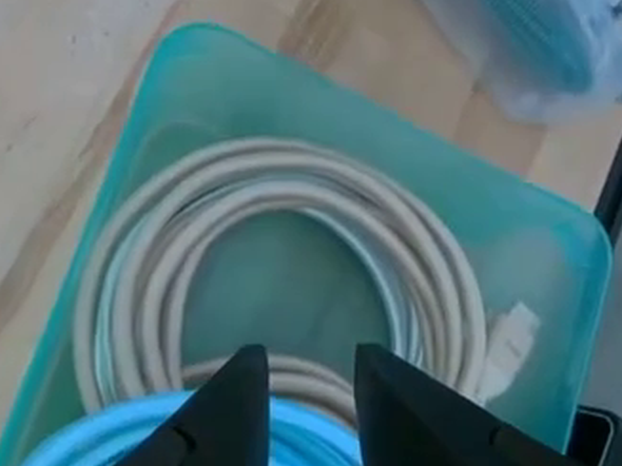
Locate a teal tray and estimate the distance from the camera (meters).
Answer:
[179,63], 0.258 meters

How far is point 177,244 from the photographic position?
22.5 centimetres

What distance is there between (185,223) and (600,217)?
0.728 feet

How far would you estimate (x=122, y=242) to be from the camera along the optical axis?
22.1 cm

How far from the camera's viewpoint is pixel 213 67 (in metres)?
0.264

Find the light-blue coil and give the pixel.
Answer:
(307, 451)

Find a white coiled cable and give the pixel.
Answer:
(263,204)

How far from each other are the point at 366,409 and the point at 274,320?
156 mm

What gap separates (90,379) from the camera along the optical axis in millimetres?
208

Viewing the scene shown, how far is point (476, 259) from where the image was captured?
0.293m

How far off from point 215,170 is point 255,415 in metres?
0.166

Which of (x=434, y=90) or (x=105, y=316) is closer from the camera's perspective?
(x=105, y=316)

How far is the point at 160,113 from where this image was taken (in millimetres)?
253

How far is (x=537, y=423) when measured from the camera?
0.269 metres

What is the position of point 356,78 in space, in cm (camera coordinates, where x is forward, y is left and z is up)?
(29.1, -2.0, 7.1)

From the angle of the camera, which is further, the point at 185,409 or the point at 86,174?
the point at 86,174

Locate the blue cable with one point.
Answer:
[84,461]

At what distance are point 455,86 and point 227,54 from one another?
0.115 metres

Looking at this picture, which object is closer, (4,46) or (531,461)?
(531,461)

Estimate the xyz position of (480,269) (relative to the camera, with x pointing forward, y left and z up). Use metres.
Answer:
(0.291, -0.077, -0.017)

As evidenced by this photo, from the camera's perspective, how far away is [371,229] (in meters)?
0.251
